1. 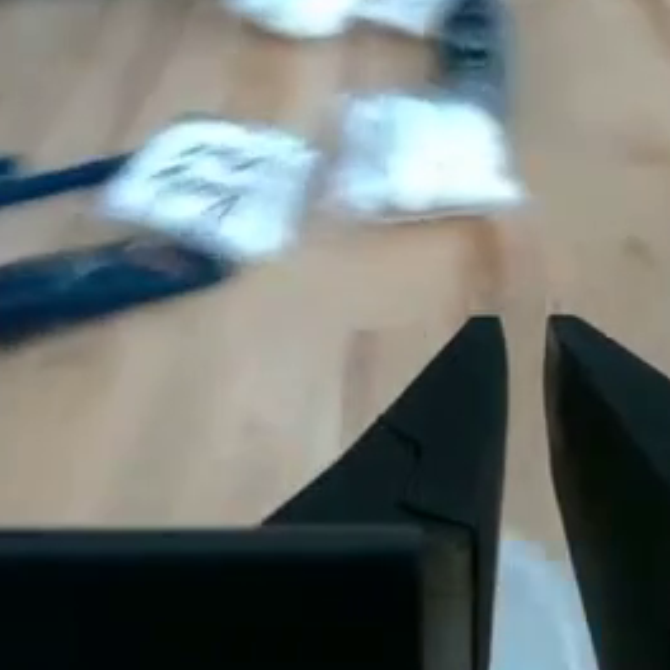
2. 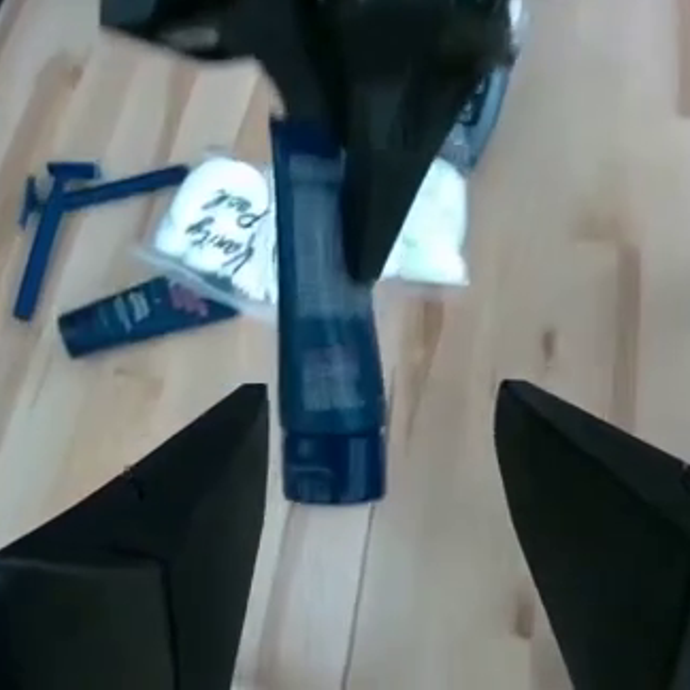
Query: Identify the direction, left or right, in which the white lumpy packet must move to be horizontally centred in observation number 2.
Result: right
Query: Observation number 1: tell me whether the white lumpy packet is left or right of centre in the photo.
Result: left
